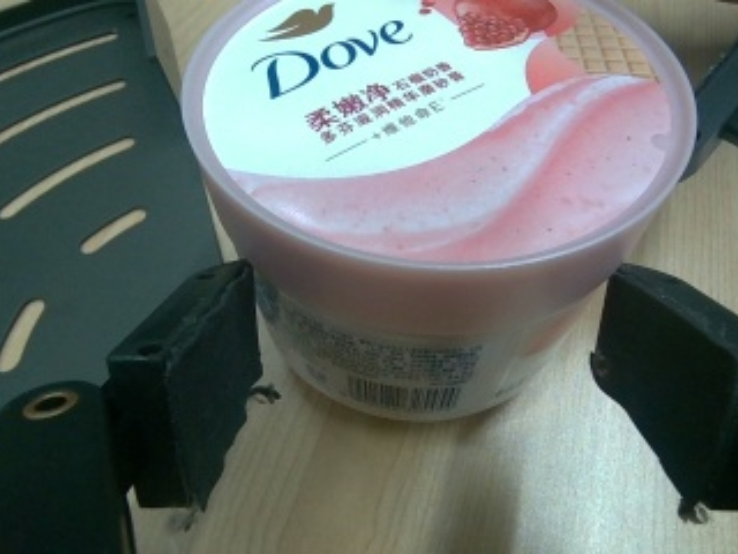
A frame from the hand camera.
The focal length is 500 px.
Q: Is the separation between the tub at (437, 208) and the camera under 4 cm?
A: Nope.
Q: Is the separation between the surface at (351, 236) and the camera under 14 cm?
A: Yep.
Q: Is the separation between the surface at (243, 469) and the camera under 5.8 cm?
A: Nope.
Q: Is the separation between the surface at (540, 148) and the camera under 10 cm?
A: Yep.
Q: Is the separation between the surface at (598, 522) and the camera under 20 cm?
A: Yep.
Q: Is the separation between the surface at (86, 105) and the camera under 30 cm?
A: Yep.
